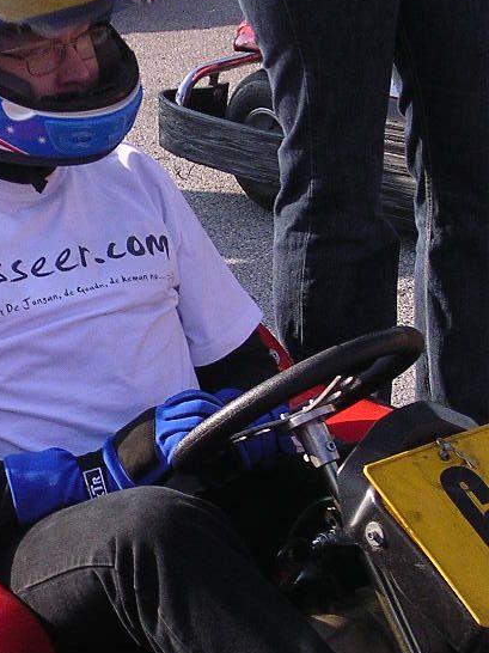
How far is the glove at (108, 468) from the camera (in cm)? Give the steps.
Opposite edges: (6, 481), (229, 400)
Real span ≈ 27.0 cm
Span in pixels = √((229 - 6)² + (481 - 400)²) = 237 px
Focal length ≈ 3530 px
Depth = focal length · real span / span in pixels = 3530 · 27.0 / 237 = 402.2 cm
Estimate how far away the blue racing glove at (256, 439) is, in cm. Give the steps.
Opposite edges: (214, 395), (296, 455)
Real span ≈ 12.0 cm
Span in pixels = √((296 - 214)² + (455 - 395)²) = 102 px
Depth = focal length · real span / span in pixels = 3530 · 12.0 / 102 = 415.3 cm
